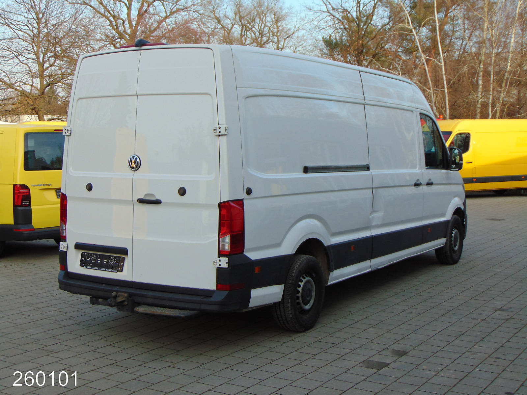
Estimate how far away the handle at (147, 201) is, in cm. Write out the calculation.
Endpoints: (136, 200), (161, 201)
Real span ≈ 20.8 cm
Span in the image = √((161 − 136)² + (201 − 200)²) = 25 px
Focal length ≈ 760 px
Distance from the camera = focal length × real span ÷ span in the image = 760 × 20.8 ÷ 25 = 632.3 cm
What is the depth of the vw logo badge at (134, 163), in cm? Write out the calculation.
Endpoints: (134, 154), (134, 171)
Real span ≈ 14.4 cm
Span in the image = 171 − 154 = 17 px
Distance from the camera = focal length × real span ÷ span in the image = 760 × 14.4 ÷ 17 = 643.8 cm
